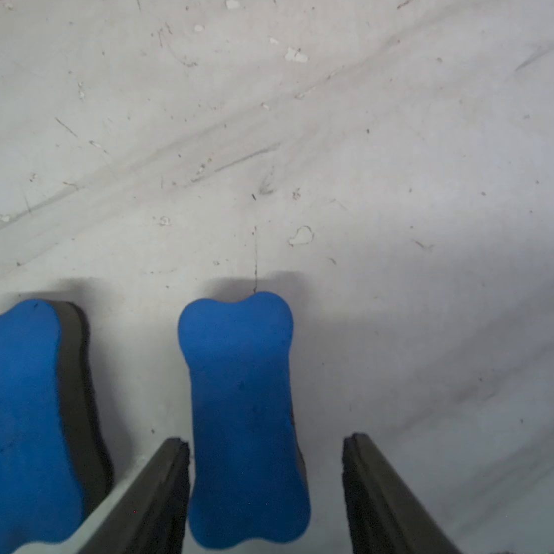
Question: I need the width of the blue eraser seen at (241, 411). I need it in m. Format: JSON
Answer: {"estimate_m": 0.031}

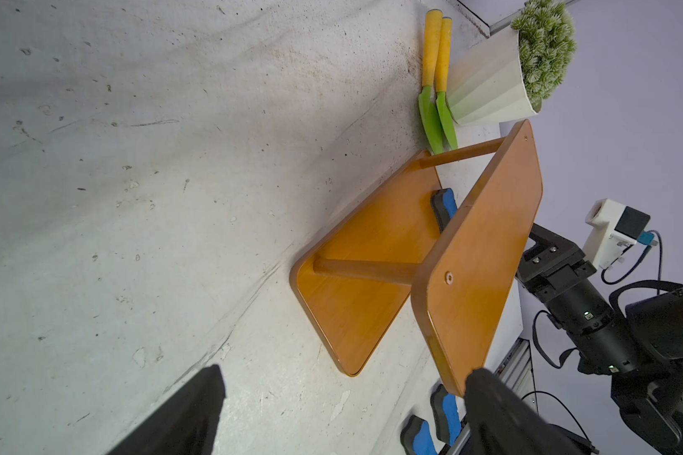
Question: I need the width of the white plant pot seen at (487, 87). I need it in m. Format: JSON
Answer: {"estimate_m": 0.113}

